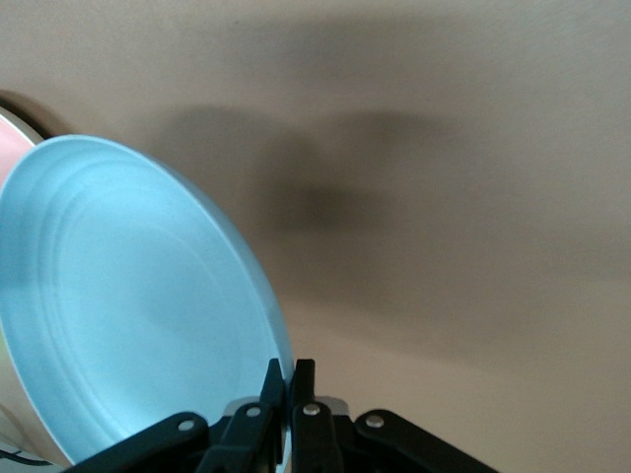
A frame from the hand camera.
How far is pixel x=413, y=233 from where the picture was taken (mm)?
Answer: 274
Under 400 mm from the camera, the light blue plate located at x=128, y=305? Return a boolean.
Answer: True
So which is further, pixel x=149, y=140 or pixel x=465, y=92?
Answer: pixel x=149, y=140
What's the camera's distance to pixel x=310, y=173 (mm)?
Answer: 279
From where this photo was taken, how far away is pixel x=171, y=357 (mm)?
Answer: 183
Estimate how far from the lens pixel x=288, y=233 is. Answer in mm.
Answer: 310
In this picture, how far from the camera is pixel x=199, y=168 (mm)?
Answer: 308
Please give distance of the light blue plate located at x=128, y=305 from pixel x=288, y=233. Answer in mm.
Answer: 150
